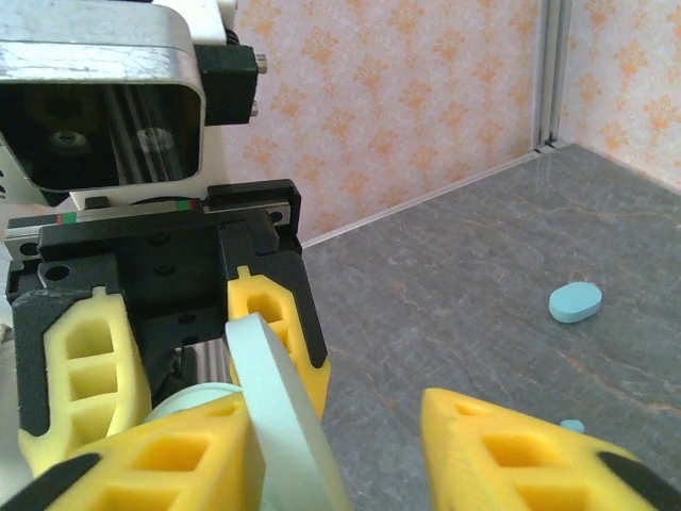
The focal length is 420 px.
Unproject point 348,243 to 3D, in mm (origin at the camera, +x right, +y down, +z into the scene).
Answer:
(6, -15, 710)

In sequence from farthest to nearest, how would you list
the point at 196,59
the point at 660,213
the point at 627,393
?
the point at 660,213
the point at 627,393
the point at 196,59

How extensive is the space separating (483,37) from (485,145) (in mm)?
201

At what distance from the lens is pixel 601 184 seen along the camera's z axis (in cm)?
66.5

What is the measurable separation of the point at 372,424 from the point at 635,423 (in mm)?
257

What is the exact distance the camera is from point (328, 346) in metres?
0.56

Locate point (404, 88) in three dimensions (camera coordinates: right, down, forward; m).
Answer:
(0.103, -0.280, 0.711)

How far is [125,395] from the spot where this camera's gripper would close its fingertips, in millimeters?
59

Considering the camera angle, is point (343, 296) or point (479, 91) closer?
point (343, 296)

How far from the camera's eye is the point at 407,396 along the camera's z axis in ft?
1.55

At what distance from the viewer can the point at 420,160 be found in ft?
2.63

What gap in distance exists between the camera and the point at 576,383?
437mm

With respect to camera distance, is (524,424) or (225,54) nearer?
(524,424)

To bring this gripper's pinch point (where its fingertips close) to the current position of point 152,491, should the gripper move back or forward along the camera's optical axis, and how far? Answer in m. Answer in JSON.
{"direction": "back", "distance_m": 0.036}

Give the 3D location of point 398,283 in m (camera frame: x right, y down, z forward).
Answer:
(0.078, 0.046, 0.609)

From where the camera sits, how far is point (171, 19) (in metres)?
0.09

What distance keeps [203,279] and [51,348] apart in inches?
2.09

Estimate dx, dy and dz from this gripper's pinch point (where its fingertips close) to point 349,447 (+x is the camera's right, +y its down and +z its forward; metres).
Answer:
(0.005, 0.175, 0.351)

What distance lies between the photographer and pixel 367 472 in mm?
421

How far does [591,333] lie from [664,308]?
92 mm

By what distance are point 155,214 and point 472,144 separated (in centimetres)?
77.5

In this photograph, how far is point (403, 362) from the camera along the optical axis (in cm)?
50.8

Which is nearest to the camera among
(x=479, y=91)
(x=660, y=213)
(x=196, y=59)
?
(x=196, y=59)

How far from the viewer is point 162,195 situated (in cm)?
14.5

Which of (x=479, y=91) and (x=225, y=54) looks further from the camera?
(x=479, y=91)

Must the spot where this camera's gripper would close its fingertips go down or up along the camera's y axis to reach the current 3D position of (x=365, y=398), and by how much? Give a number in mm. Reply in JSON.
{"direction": "down", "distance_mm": 135}

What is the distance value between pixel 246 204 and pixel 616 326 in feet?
1.59
